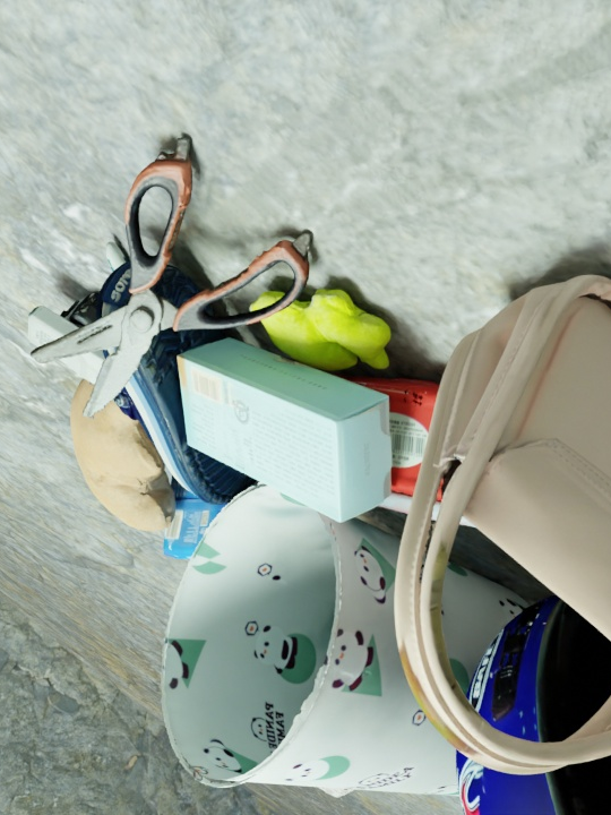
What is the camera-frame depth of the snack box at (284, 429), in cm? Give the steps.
Edges: (180, 388), (392, 468)
Actual size across the line of sight ~ 15.7 cm
Apparent size = sqrt((392 - 180)**2 + (468 - 388)**2) = 227 px
Focal length ~ 1040 px
Distance = focal length * actual size / apparent size = 1040 * 15.7 / 227 = 71.9 cm
